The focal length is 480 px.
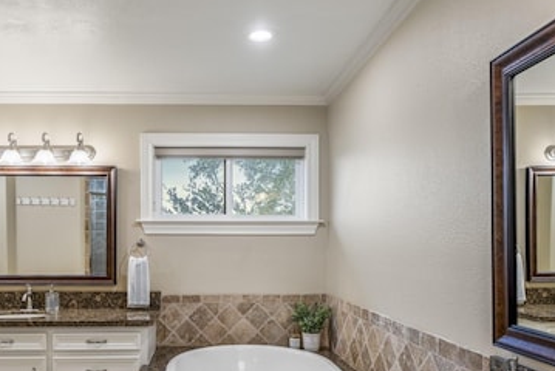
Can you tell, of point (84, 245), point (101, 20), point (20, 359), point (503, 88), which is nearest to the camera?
point (503, 88)

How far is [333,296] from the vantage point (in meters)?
3.66

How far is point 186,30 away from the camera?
8.68 ft

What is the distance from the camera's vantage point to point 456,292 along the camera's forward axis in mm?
1956

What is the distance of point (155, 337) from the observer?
3.51 m

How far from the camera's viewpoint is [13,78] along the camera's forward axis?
129 inches

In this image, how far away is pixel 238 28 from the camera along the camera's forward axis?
2.67m

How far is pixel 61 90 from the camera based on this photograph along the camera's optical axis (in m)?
3.60

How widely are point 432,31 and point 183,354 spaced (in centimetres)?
246

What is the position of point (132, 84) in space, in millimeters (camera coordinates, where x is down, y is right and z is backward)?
(-744, -1084, -3514)

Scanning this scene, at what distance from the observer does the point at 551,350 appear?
143 cm

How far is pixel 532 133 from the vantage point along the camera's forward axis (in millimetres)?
1590

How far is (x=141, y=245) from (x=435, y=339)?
232cm

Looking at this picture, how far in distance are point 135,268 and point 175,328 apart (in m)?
0.58

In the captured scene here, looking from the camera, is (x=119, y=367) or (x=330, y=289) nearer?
(x=119, y=367)

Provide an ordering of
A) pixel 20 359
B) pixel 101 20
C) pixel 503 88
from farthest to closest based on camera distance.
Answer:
pixel 20 359 → pixel 101 20 → pixel 503 88

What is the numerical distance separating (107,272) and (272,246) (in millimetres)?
1319

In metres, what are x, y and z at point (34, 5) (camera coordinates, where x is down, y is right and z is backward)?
(-0.88, -1.19, -2.29)

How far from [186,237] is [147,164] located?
2.13 feet

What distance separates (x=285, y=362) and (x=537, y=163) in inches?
91.5

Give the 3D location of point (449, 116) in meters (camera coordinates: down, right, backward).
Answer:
(-0.27, 0.68, -2.07)

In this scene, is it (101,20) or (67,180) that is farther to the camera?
(67,180)
